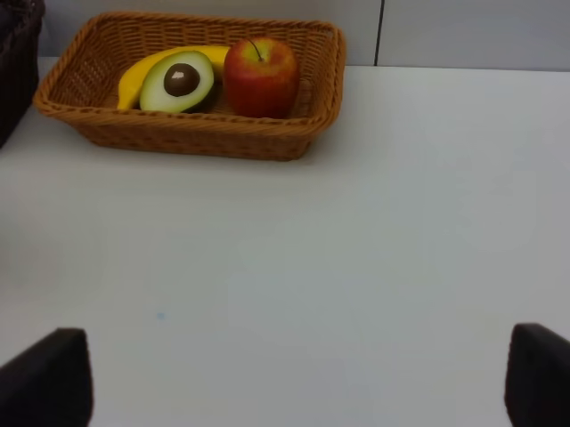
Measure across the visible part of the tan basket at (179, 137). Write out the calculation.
Actual size ≈ 30.0 cm
Edges: (44, 78), (342, 93)
Apparent size = √((342 − 44)² + (93 − 78)²) = 298 px
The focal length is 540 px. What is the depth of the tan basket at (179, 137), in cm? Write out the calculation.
Depth = focal length × actual size ÷ apparent size = 540 × 30.0 ÷ 298 = 54.4 cm
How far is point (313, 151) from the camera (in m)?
0.586
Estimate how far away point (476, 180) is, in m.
0.563
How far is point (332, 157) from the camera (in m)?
0.582
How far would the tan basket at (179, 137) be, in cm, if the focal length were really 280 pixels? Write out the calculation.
Depth = focal length × actual size ÷ apparent size = 280 × 30.0 ÷ 298 = 28.2 cm
